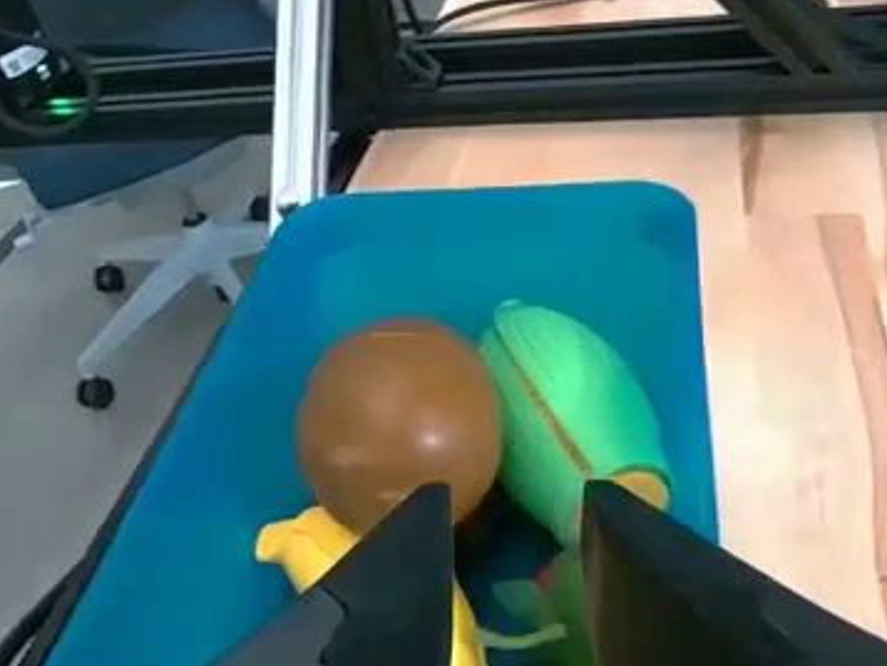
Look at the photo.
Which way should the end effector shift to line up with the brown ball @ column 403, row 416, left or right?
Left
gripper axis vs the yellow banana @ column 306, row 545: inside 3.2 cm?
No
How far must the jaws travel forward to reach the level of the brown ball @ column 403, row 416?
7.7 cm
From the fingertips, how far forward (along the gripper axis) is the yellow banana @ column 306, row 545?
8.5 cm
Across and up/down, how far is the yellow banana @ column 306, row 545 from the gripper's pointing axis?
4.8 cm left / 5.9 cm down
